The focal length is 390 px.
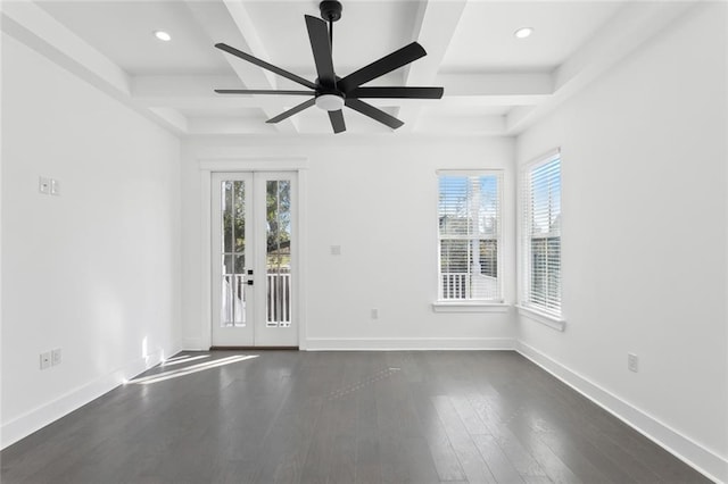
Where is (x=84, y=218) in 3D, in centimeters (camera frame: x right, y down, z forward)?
(-224, -19, 312)

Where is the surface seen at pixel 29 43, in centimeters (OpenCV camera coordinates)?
(-221, -131, 258)

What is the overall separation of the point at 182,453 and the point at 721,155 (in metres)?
3.48

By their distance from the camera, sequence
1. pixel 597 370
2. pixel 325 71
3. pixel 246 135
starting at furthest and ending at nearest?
pixel 246 135 > pixel 597 370 > pixel 325 71

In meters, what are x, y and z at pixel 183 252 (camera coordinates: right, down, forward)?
(-2.19, 0.13, 4.74)

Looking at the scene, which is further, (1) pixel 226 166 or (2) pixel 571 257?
(1) pixel 226 166

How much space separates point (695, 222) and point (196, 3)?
123 inches

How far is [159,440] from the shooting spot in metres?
2.53

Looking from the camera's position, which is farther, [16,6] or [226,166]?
[226,166]

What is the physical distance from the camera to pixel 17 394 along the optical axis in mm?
2518

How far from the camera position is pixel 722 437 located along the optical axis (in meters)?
2.07

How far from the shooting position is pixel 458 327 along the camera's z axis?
4707 mm

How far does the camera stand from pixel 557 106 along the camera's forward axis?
12.1 feet

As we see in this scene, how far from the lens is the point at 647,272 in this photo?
261 cm

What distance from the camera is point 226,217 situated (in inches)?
189

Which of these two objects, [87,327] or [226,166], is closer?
[87,327]

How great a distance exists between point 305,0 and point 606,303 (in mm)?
3053

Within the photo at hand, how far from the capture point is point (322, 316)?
15.5ft

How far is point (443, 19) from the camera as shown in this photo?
235 cm

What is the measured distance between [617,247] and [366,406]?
2.25 metres

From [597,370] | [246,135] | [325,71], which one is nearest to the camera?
[325,71]

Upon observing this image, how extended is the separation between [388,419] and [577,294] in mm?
1991

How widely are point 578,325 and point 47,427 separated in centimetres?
417
